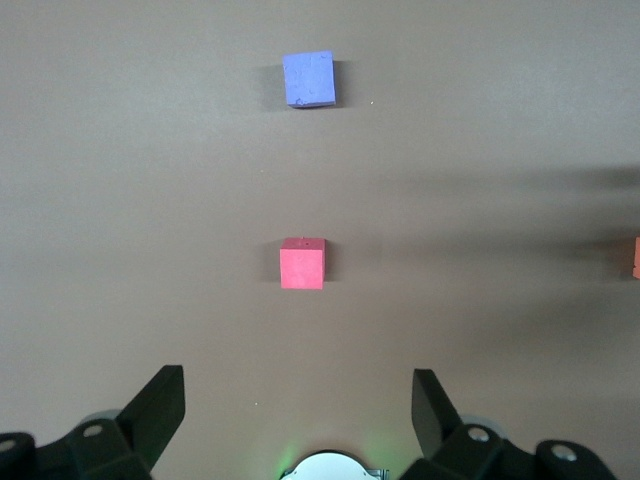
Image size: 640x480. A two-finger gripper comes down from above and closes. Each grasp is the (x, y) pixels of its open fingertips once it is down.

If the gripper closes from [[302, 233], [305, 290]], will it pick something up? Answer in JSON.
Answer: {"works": true}

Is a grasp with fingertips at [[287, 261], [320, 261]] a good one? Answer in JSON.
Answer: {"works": false, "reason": "too_narrow"}

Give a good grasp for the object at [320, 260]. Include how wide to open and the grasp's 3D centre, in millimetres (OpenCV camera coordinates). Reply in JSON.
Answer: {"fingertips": [[276, 262], [331, 262]], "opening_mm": 81, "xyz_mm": [-28, 27, 572]}

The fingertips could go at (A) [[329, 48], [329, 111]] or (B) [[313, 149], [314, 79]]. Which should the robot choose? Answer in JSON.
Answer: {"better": "A", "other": "finger_hits_object"}

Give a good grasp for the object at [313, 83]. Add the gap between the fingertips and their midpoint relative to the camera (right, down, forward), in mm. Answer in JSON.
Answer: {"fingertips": [[280, 85], [342, 79]], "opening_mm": 81, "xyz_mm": [-16, -211, 504]}

